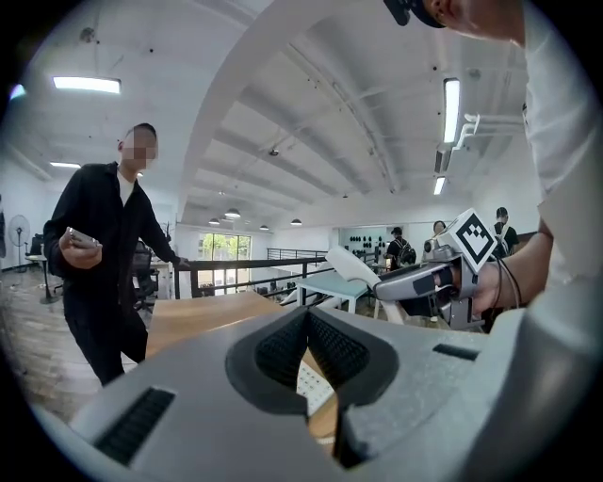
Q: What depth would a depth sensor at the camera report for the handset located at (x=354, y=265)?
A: 0.20 meters
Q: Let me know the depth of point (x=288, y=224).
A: 6.57 meters
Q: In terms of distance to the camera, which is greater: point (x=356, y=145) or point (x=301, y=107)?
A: point (x=356, y=145)
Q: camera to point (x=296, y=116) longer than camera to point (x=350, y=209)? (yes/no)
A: no
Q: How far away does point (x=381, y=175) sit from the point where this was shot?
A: 4.11 meters
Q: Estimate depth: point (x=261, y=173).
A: 4.49 meters
